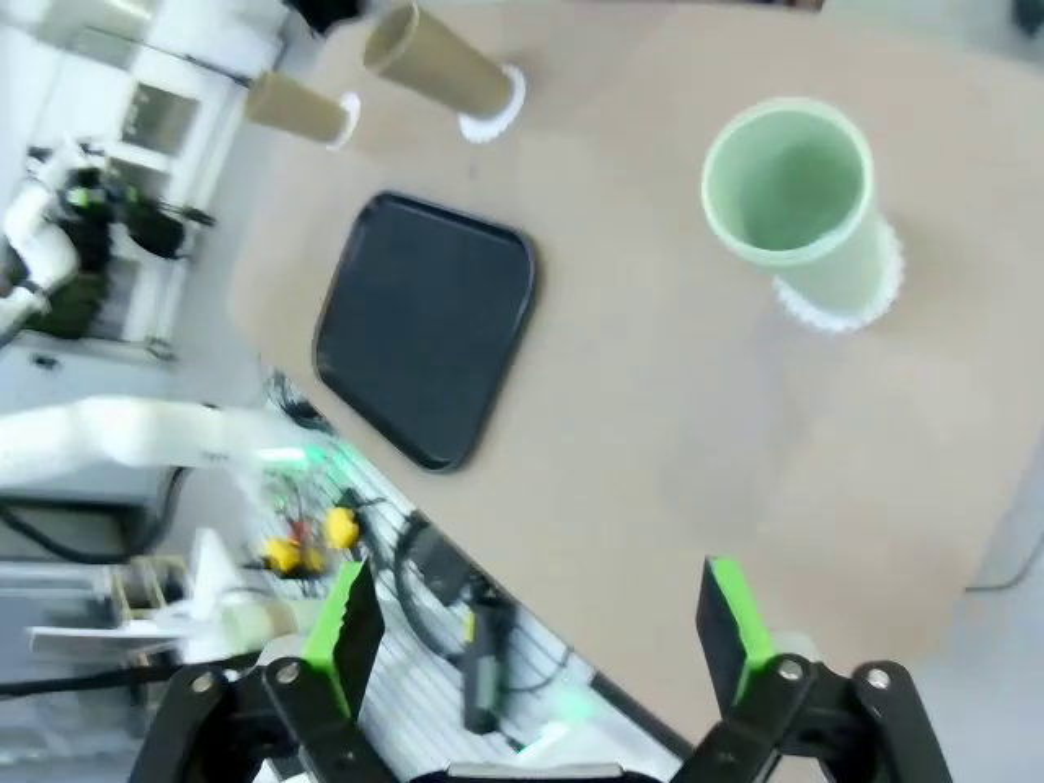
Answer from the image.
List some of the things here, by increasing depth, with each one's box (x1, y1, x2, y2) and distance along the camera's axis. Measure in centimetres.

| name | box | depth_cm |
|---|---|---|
| light green cup | [701, 98, 887, 318] | 31.2 |
| white coaster | [773, 220, 904, 333] | 39.2 |
| brown cup | [364, 2, 512, 119] | 47.4 |
| white coaster | [458, 65, 525, 144] | 62.1 |
| black tray | [315, 192, 537, 471] | 64.2 |
| brown cup | [245, 72, 349, 144] | 70.6 |
| white coaster | [326, 91, 361, 152] | 82.5 |

